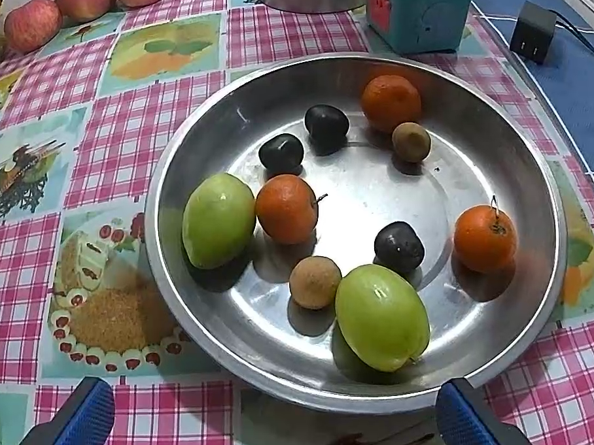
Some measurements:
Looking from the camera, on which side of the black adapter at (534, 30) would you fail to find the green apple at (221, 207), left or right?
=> right
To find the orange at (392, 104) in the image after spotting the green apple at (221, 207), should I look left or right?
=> right
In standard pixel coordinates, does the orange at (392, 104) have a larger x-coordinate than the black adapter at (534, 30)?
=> no
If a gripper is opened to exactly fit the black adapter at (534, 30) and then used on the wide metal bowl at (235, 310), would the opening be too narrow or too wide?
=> too narrow
